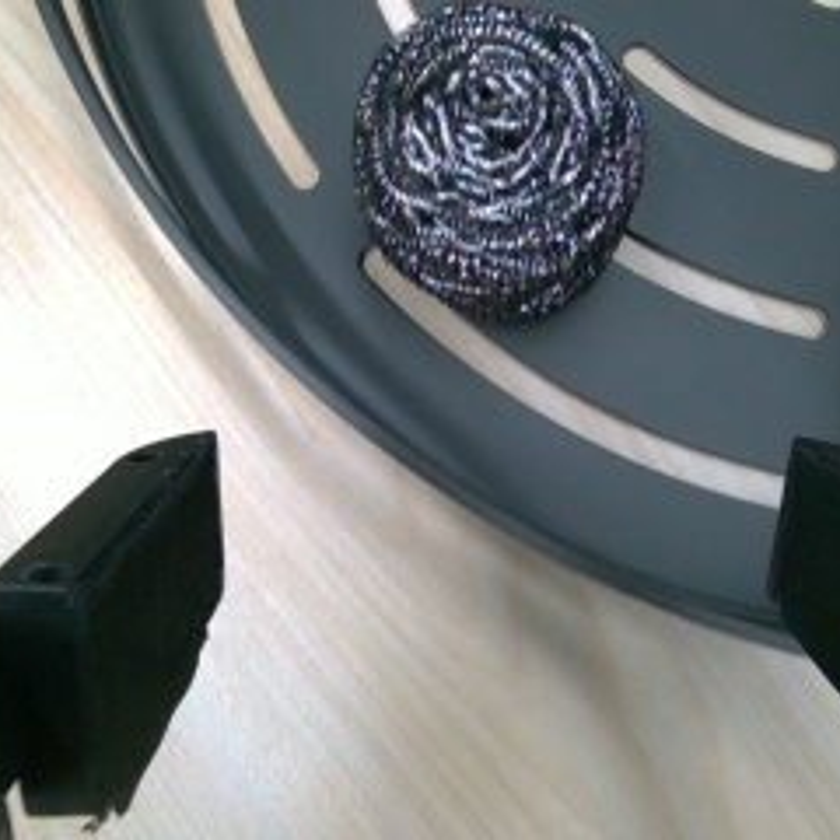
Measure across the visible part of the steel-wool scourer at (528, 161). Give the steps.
Physical span ~ 5.7 cm
Opposite edges: (355, 161), (642, 161)
Span in the image = 642 - 355 = 287 px
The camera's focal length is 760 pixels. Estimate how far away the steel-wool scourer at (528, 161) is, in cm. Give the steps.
Depth = focal length * physical span / span in the image = 760 * 5.7 / 287 = 15.1 cm
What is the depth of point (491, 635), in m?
0.175
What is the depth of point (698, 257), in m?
0.181
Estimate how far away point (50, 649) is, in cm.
6.4
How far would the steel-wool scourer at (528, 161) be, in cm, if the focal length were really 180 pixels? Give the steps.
Depth = focal length * physical span / span in the image = 180 * 5.7 / 287 = 3.6 cm
